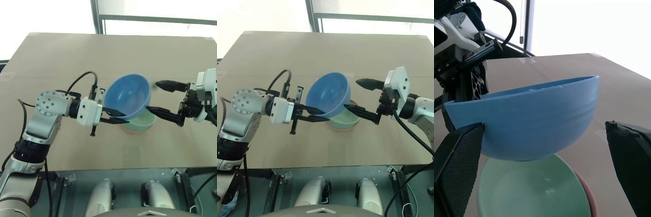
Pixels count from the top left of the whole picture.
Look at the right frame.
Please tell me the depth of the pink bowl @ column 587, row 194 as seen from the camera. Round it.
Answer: 23 centimetres
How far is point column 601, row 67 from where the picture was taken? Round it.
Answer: 75 centimetres
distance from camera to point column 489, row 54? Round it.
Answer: 17 centimetres
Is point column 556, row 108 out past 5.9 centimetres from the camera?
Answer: Yep
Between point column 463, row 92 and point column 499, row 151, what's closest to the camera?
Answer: Point column 499, row 151
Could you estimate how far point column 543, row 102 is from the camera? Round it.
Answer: 10 centimetres
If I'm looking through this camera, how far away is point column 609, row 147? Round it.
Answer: 10 centimetres
